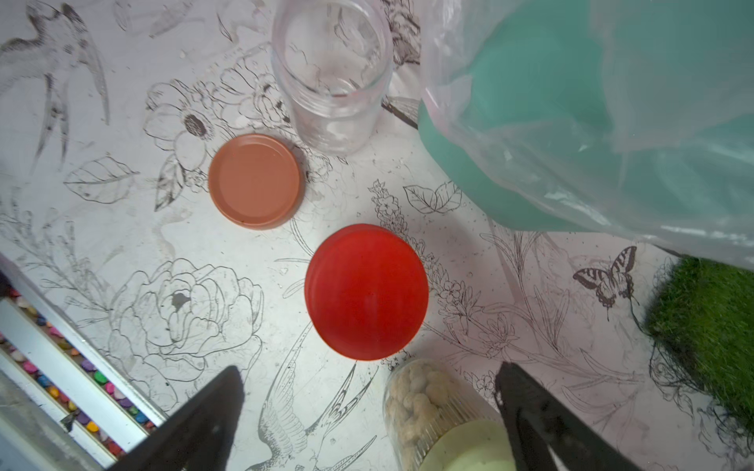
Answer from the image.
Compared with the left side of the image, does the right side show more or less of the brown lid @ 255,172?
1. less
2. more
1. less
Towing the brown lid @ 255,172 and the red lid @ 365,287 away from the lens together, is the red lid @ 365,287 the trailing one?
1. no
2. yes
2. yes
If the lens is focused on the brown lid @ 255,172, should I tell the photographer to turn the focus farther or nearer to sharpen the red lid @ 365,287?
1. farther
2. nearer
2. nearer
